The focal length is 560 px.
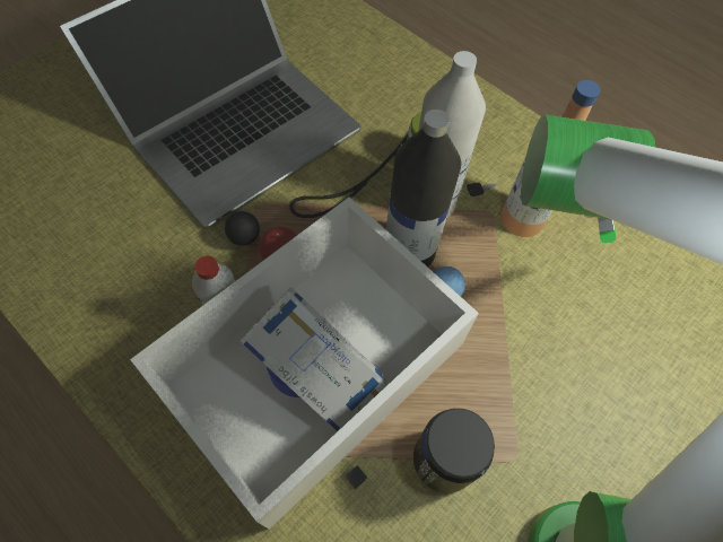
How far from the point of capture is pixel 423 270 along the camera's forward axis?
78.8 centimetres

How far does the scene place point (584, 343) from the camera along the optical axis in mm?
873

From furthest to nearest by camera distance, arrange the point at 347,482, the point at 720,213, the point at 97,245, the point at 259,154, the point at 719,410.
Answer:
1. the point at 259,154
2. the point at 97,245
3. the point at 719,410
4. the point at 347,482
5. the point at 720,213

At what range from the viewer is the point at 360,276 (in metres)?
0.91

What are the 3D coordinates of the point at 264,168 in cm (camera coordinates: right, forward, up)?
(-17.3, 100.2, 18.3)

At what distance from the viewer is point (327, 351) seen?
0.73m

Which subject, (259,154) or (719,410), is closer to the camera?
(719,410)

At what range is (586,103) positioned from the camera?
2.359ft

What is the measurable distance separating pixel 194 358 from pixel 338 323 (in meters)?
0.22

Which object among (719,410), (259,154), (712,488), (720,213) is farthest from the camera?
(259,154)

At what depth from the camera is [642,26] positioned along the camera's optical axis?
226.0 centimetres

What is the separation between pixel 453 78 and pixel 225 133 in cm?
48.1

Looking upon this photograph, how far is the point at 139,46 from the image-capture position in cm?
96.3

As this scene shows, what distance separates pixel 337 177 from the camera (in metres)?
1.01

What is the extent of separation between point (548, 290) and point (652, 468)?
11.63 inches

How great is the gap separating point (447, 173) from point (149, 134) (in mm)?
606

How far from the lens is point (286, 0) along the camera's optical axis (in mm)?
1240

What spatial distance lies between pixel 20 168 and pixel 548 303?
94.7 centimetres

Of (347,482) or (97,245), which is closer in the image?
(347,482)

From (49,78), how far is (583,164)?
1.05 metres

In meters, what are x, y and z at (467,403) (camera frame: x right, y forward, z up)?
(0.155, 0.822, -0.195)

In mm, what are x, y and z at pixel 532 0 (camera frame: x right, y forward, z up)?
(709, 2317, 1121)
